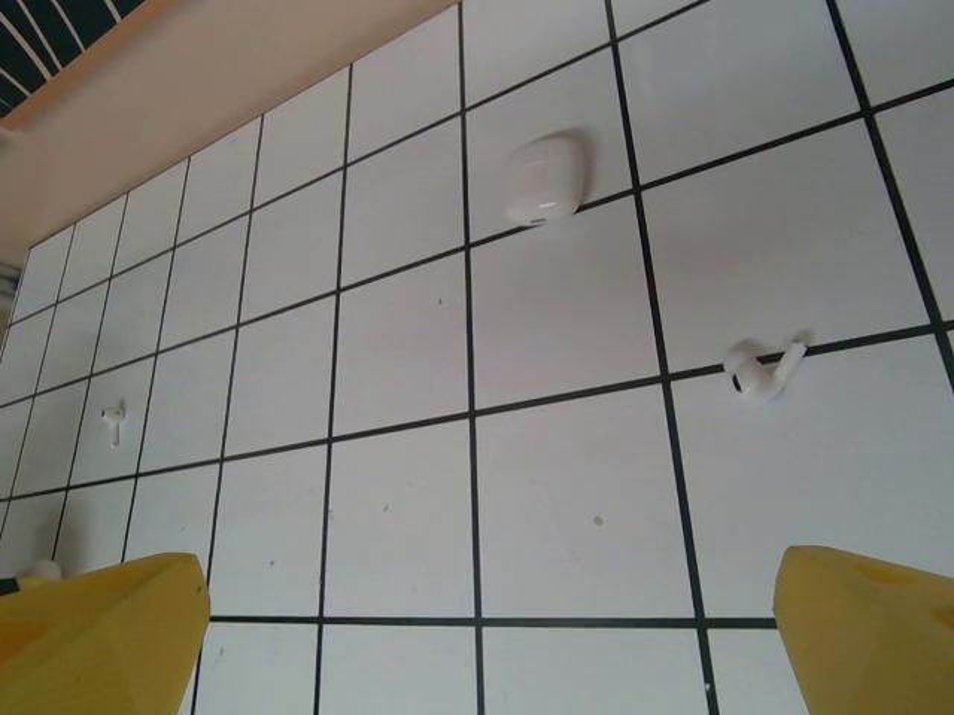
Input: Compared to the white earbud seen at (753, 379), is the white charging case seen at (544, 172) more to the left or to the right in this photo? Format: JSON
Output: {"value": "left"}
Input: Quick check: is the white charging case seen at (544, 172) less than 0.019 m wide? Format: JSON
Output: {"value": false}
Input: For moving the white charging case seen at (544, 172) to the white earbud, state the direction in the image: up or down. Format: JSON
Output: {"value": "down"}
